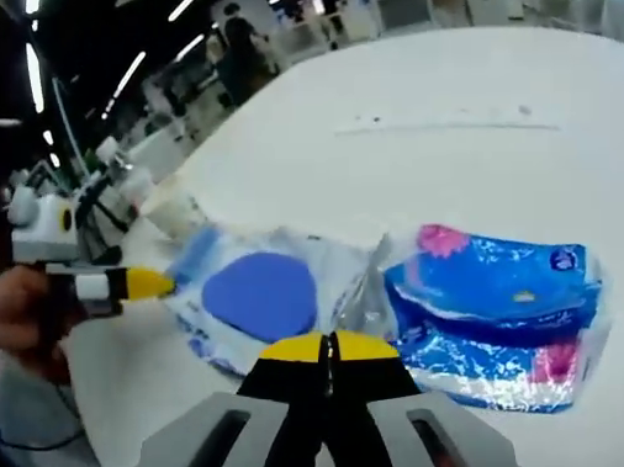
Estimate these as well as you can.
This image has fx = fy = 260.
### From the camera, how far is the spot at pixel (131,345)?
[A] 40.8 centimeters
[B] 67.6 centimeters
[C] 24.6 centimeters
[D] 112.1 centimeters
[C] 24.6 centimeters

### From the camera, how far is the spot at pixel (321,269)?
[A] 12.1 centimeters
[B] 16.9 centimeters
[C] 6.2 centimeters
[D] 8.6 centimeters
[B] 16.9 centimeters

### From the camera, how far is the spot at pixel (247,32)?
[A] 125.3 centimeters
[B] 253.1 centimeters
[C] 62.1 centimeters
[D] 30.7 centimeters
[B] 253.1 centimeters

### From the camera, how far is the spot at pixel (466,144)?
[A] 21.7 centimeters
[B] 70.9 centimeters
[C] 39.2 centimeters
[A] 21.7 centimeters

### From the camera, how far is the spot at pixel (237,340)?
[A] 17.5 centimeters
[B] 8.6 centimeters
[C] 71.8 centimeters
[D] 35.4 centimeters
[A] 17.5 centimeters

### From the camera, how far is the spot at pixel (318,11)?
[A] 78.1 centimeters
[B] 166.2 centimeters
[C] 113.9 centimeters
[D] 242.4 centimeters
[D] 242.4 centimeters

